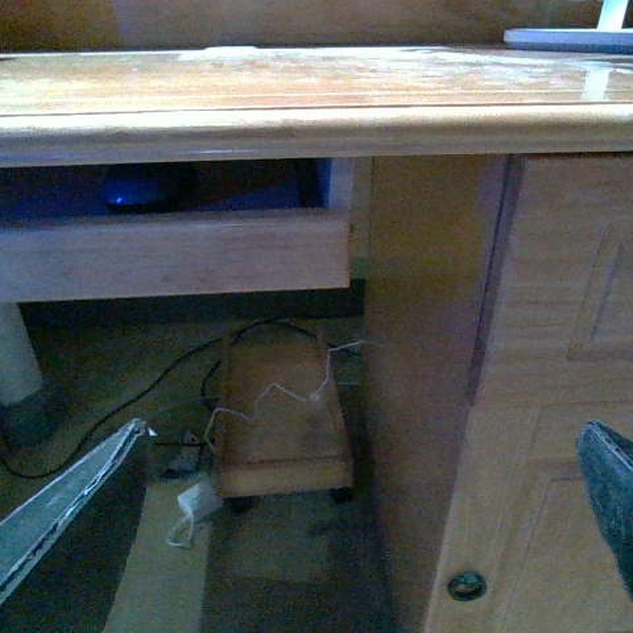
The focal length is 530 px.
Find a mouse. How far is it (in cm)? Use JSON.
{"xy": [139, 189], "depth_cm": 31.6}
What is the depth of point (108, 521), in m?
0.08
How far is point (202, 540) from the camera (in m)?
0.94
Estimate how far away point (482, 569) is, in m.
0.54
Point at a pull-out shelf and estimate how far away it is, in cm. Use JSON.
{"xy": [120, 257], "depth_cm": 32.2}
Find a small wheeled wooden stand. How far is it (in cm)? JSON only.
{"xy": [284, 422], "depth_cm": 105.7}
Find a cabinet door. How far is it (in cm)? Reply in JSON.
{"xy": [607, 383], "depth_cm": 41.0}
